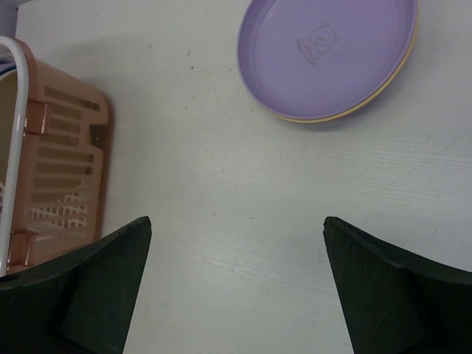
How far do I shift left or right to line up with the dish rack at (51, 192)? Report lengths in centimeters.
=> 27.3 cm to the left.
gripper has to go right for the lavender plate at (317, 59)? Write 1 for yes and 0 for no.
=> 1
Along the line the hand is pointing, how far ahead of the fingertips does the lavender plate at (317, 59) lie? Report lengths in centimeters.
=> About 26.4 cm.
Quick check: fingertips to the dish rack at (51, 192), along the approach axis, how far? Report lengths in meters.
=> About 0.189 m.
